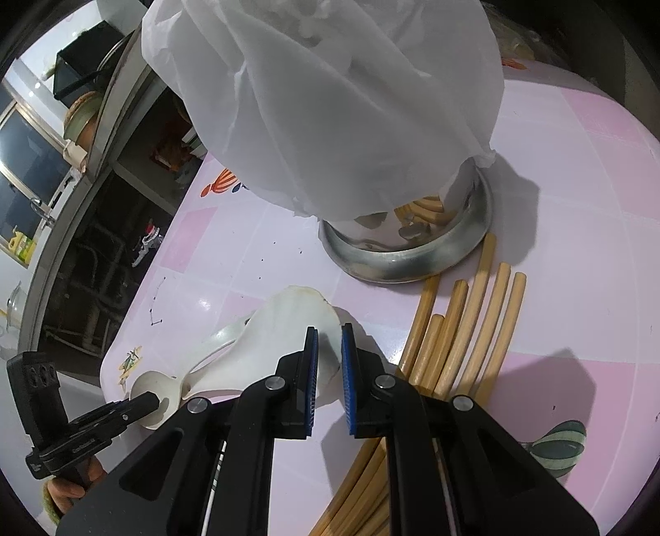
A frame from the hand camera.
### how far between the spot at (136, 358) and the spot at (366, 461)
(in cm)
approximately 28.9 centimeters

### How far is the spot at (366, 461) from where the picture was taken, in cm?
approximately 9.9 centimeters

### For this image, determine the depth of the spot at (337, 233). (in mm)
approximately 154 millimeters

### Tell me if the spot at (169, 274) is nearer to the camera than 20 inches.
yes

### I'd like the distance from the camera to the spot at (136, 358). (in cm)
approximately 23.5 centimeters

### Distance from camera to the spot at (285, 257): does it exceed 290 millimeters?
no

